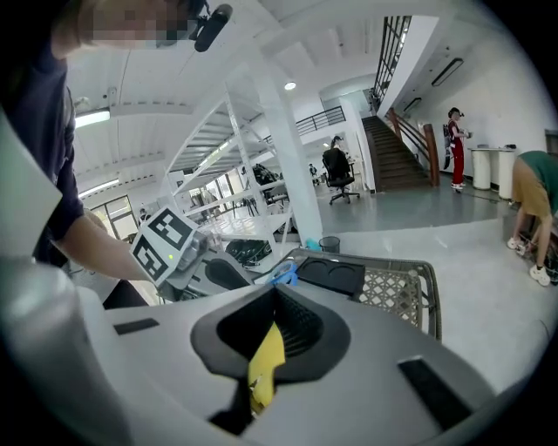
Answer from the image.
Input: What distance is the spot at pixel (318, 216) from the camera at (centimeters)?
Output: roughly 153.4 centimeters
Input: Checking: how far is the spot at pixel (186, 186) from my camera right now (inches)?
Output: roughly 69.6 inches
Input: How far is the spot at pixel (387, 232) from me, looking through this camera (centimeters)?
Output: roughly 114.0 centimeters
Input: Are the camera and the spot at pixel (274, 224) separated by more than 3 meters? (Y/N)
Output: N
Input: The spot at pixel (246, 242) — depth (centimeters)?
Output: roughly 173.7 centimeters
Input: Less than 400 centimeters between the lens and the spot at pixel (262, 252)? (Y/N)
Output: Y
